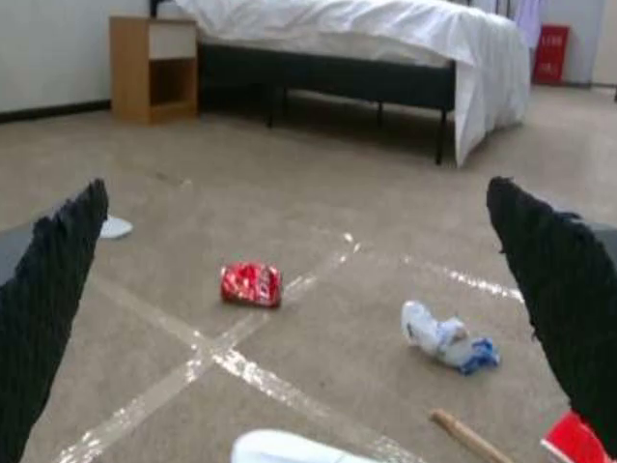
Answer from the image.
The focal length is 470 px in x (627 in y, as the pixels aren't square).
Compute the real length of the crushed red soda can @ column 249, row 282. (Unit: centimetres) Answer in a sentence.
The longest visible dimension of the crushed red soda can @ column 249, row 282 is 13.2 centimetres.
